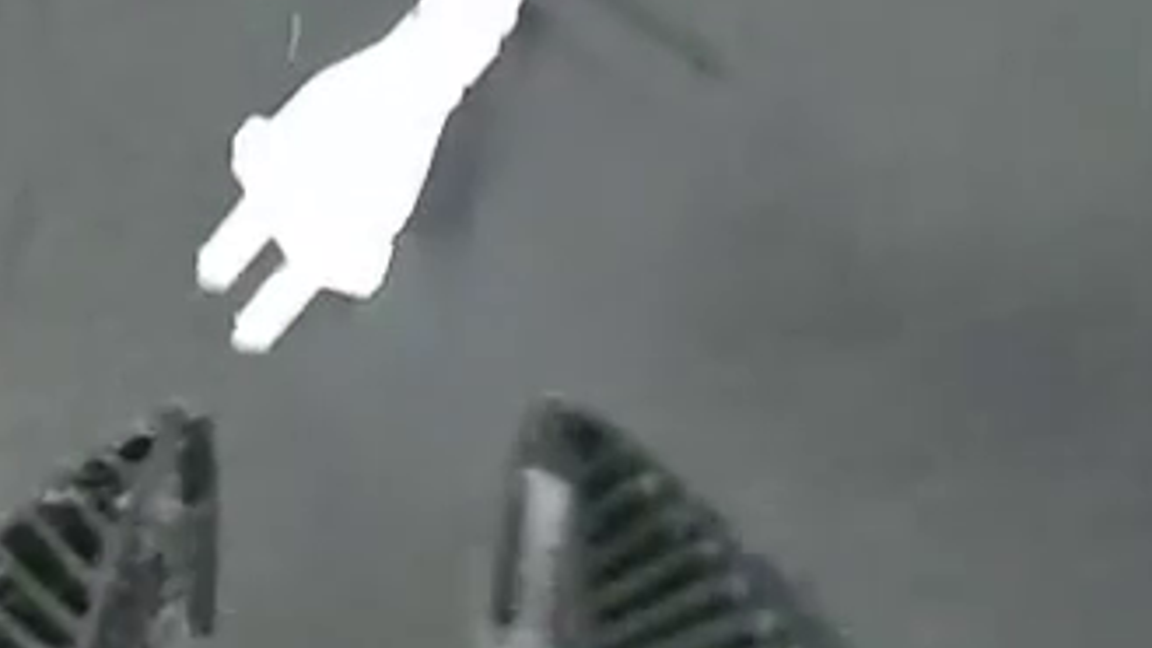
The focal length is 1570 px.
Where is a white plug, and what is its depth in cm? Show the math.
Position in the image: (330, 169)
Endpoints: (281, 107), (425, 181)
Size in pixels = sqrt((425 - 281)^2 + (181 - 107)^2) = 162 px
True size ≈ 2.1 cm
Depth = focal length * true size / size in pixels = 1570 * 2.1 / 162 = 20.4 cm
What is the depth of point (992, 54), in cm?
19.4
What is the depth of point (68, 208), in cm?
20.6
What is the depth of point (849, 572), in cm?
23.1
